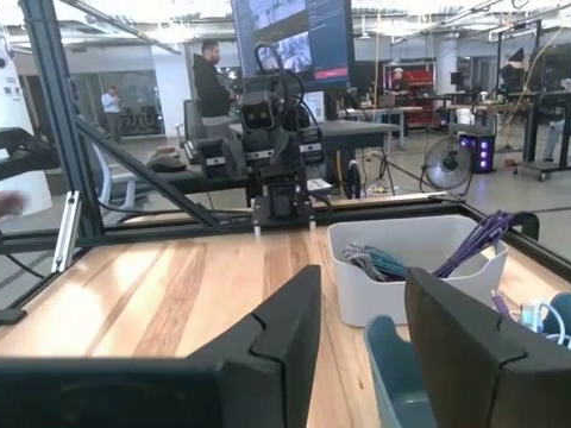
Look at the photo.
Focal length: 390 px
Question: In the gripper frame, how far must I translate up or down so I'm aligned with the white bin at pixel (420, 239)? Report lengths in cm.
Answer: Move 16.2 cm down.

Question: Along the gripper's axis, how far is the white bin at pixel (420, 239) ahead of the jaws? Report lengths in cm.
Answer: Estimated 39.2 cm.

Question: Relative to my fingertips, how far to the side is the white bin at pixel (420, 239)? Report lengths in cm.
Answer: It comes to 11.4 cm right.

